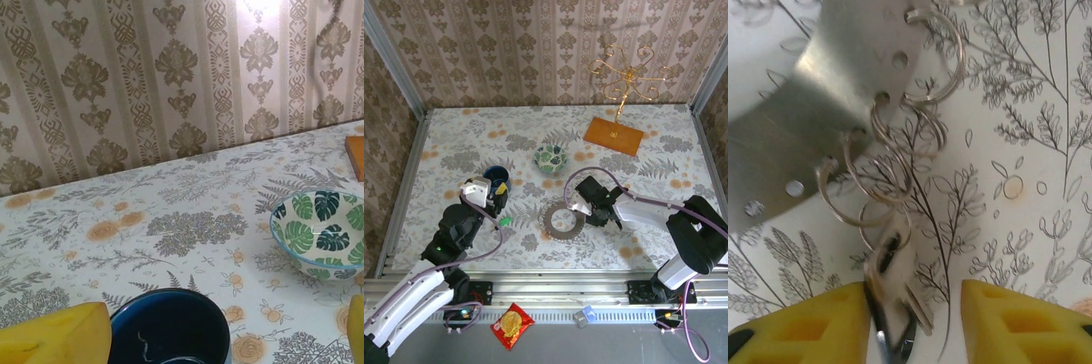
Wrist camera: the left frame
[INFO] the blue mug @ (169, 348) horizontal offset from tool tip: 4.5cm to the left
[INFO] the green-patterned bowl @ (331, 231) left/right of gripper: right
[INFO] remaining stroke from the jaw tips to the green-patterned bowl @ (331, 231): 27.9cm
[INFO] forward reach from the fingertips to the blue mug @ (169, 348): 13.2cm
